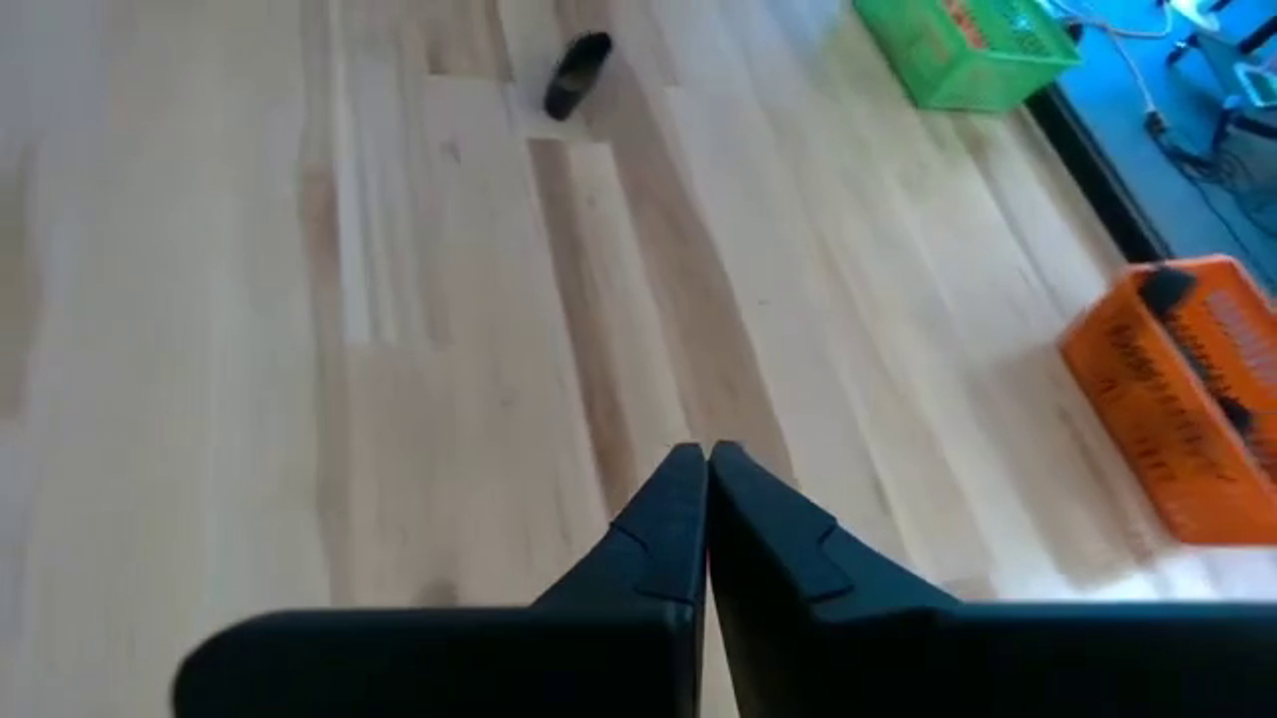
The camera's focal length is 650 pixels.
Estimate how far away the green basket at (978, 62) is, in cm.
43.8
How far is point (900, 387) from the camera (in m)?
0.326
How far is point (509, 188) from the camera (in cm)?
30.6
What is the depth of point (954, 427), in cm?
32.5
